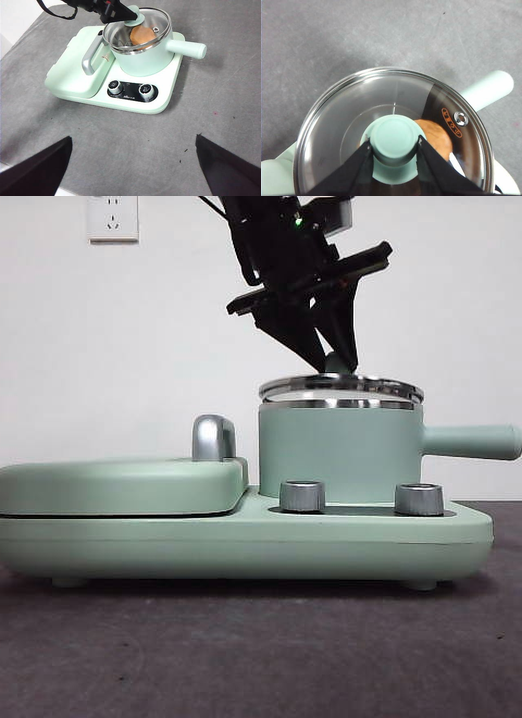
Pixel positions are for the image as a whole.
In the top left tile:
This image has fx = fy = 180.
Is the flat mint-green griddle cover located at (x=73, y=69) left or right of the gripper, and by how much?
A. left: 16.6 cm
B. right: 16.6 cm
A.

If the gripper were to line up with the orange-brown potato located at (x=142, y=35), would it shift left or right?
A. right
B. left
A.

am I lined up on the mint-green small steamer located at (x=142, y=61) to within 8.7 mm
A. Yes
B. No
B.

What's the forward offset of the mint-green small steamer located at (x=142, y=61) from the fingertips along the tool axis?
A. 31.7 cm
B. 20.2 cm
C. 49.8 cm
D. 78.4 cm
A.

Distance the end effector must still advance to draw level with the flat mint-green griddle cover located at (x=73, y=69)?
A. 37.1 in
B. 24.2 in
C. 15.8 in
C.

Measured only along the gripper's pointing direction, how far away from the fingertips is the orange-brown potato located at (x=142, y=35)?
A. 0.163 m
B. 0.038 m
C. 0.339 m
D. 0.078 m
C.

